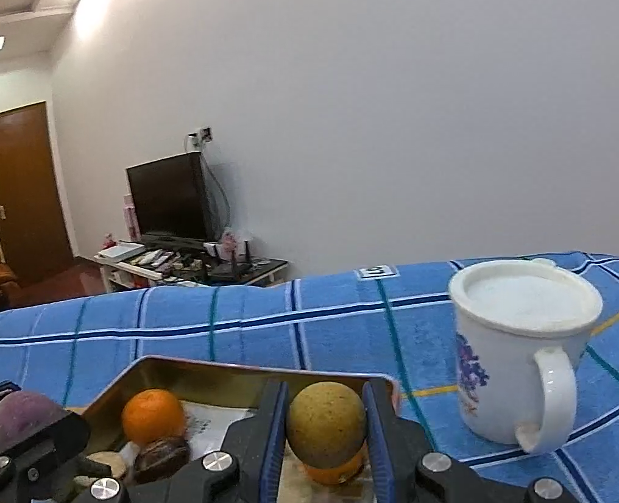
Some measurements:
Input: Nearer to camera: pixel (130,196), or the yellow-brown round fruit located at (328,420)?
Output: the yellow-brown round fruit located at (328,420)
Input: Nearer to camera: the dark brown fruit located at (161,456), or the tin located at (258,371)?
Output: the dark brown fruit
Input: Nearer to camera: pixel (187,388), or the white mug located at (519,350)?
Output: the white mug located at (519,350)
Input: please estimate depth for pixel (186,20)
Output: approx. 165.8 centimeters
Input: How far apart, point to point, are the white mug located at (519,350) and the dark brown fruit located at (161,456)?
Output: approx. 21.1 centimeters
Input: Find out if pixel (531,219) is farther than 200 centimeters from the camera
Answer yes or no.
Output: no
